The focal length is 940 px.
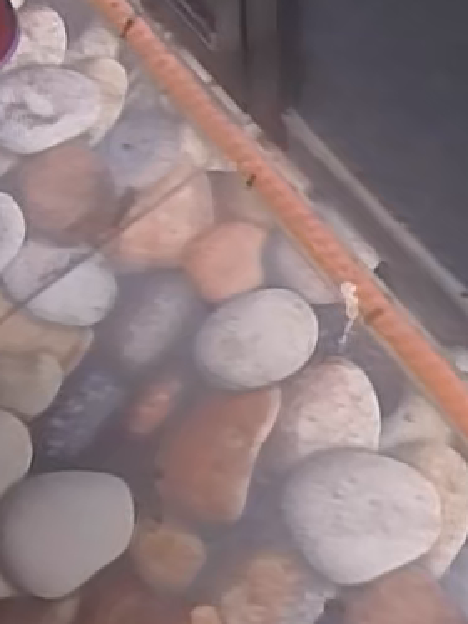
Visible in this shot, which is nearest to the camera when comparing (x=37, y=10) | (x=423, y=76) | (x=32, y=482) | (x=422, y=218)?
(x=423, y=76)

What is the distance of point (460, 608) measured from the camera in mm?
567

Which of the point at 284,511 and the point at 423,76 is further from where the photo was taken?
the point at 284,511

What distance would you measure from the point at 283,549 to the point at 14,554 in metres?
0.176

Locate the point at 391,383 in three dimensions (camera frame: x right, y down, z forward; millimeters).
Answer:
(104, 47, 620)

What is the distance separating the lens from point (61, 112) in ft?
2.471

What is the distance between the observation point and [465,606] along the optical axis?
0.566 meters

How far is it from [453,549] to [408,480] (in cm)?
4.8

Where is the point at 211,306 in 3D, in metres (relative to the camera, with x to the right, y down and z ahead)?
(-0.015, -0.004, 0.665)

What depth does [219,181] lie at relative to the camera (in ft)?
2.281

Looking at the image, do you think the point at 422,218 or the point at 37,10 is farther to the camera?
the point at 37,10

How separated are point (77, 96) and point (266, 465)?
336mm

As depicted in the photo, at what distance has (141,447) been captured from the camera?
0.639m

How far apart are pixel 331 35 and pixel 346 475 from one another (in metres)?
0.273

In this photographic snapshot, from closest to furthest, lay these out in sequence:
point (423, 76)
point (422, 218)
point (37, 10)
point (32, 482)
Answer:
point (423, 76) → point (422, 218) → point (32, 482) → point (37, 10)

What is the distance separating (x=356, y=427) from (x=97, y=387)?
18.1cm

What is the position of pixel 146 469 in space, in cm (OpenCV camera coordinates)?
(-5.7, 10.2, 63.3)

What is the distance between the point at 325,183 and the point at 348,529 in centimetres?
22.2

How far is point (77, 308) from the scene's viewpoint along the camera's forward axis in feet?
2.239

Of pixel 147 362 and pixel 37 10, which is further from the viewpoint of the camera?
pixel 37 10

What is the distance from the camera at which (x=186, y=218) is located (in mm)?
691

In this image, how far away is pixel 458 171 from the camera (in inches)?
19.37

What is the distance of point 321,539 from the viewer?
597 mm
